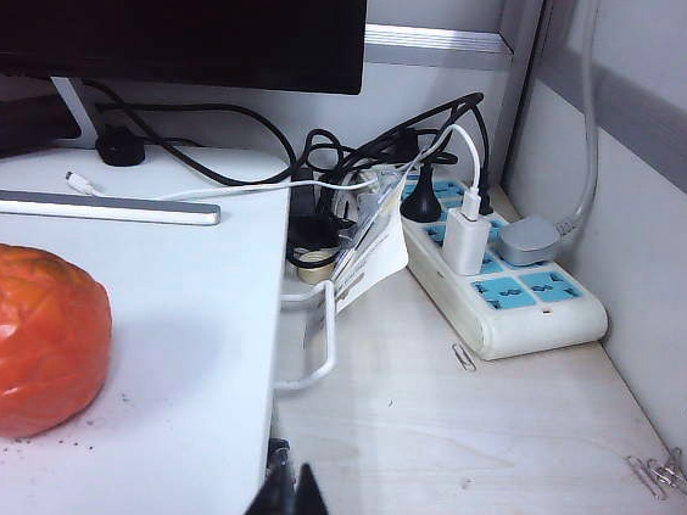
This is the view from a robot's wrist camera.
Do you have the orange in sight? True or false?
True.
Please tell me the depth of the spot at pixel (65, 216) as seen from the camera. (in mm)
Approx. 397 mm.
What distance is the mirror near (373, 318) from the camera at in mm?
Not in frame.
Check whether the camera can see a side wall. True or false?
True.
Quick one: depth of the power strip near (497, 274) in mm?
Approx. 412 mm.
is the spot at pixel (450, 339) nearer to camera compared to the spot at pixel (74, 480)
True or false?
False.
